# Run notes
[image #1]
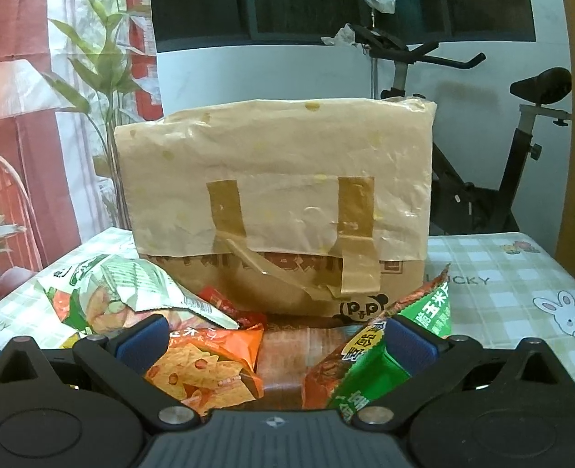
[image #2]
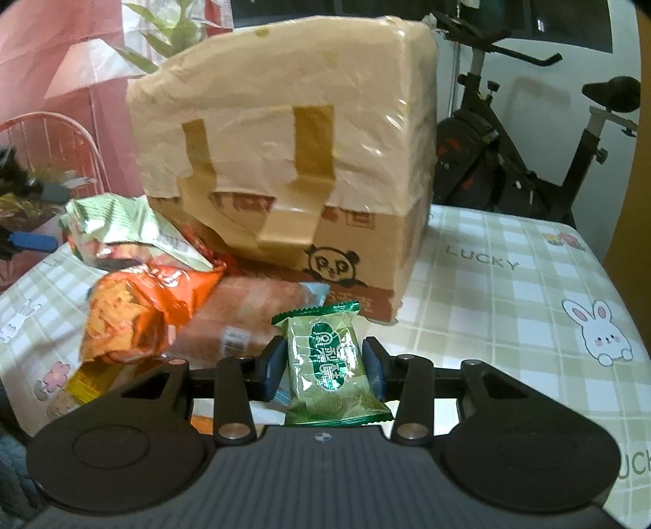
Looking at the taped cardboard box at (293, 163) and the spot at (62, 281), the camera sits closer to the taped cardboard box at (293, 163).
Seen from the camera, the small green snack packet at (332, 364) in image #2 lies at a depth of 10.9 centimeters.
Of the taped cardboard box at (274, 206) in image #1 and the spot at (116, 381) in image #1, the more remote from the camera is the taped cardboard box at (274, 206) in image #1.
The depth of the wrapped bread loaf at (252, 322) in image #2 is 19.7 centimeters.
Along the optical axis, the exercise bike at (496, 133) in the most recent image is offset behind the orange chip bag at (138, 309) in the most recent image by 79.0 centimeters.
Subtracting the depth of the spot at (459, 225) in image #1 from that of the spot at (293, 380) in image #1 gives -94.2 centimeters.
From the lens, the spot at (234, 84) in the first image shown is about 128.6 centimeters away.
